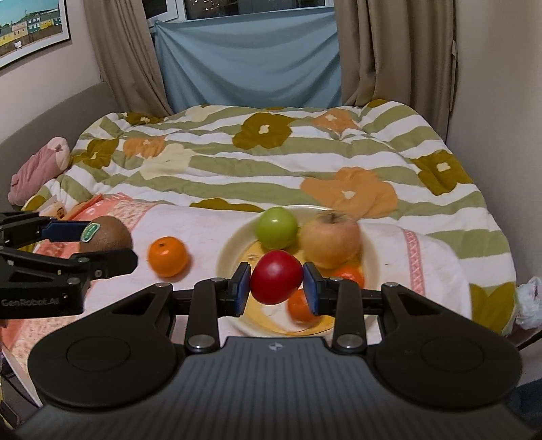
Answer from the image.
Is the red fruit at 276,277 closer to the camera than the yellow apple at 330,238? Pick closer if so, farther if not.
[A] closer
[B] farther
A
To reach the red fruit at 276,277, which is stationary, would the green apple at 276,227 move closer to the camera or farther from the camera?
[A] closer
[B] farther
A
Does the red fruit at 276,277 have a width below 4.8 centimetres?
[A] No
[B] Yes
B
